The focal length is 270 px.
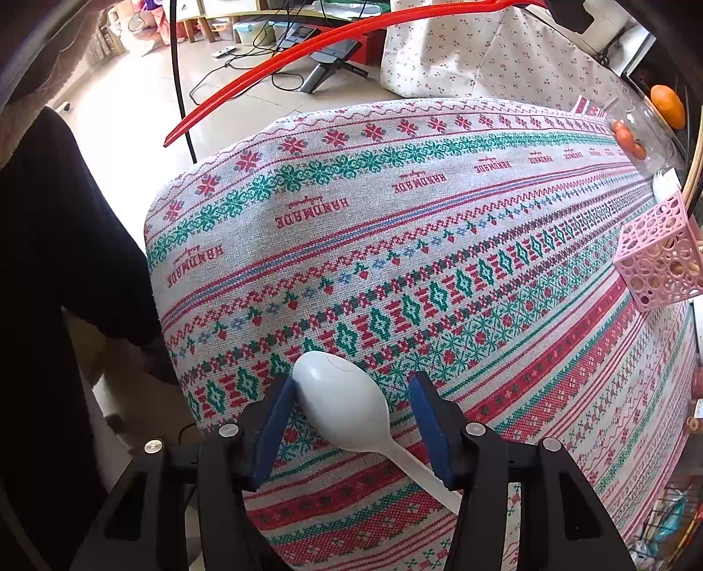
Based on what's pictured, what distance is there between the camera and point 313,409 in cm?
10.9

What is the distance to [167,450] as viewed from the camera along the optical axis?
0.07 m

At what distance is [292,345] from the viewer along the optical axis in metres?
0.12

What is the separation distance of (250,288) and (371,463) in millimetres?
103

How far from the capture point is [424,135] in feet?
0.53

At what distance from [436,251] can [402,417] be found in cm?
8.9

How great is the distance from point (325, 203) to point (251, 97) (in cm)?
75.7

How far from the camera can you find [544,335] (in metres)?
0.14

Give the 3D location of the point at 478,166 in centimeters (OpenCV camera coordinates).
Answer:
(9.1, -10.4, 16.2)

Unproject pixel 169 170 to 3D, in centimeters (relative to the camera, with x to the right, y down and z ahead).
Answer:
(-51.6, -39.1, 55.7)

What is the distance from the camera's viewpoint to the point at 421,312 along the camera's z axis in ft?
0.44

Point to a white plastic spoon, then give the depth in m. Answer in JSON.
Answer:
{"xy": [343, 402], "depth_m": 0.106}

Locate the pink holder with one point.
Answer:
(659,257)

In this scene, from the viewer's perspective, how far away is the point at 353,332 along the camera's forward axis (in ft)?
0.43

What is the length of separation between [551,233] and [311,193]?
171 mm

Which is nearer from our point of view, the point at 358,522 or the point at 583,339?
the point at 358,522

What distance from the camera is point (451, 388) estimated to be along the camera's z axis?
0.422ft

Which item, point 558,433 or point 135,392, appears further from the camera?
point 135,392

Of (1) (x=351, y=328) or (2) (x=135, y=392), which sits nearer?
(1) (x=351, y=328)
